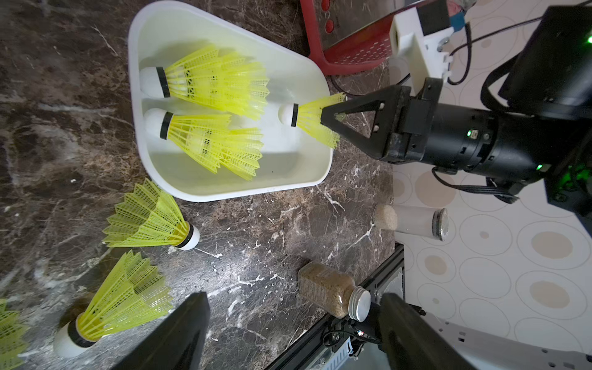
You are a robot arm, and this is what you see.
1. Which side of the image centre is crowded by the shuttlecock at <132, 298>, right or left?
left
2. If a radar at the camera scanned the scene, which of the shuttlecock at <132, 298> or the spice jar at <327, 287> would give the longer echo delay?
the spice jar
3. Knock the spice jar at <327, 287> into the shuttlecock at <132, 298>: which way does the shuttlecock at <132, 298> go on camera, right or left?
left
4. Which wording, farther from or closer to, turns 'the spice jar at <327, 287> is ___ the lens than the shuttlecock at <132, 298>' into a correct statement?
farther from
